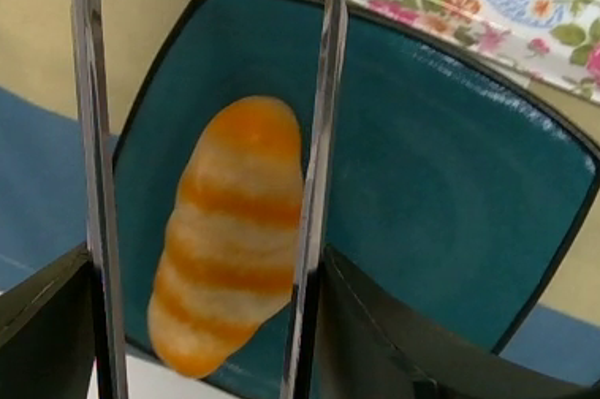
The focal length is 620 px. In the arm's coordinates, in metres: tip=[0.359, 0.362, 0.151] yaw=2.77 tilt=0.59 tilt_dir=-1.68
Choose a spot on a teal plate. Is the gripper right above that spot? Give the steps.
Teal plate: pixel (466, 186)
Where the gripper would land: (260, 158)
Error right in the picture ≈ 0.080 m
Error up in the picture ≈ -0.014 m
Picture right, in the arm's axes = (cos(yaw), sin(yaw)) = (cos(2.77), sin(2.77)) = (-0.932, 0.363)
Picture up, in the arm's axes = (-sin(yaw), cos(yaw)) = (-0.363, -0.932)
Move = error right × picture right + error up × picture up = 0.080 × (-0.932, 0.363) + (-0.014) × (-0.363, -0.932) = (-0.069, 0.042) m
Target = tip + move = (0.359, 0.362) + (-0.069, 0.042) = (0.290, 0.404) m
Distance to move = √((-0.069)² + 0.042²) = 0.081 m
Lined up (within 0.02 m)? 0.081 ≥ 0.02, so no
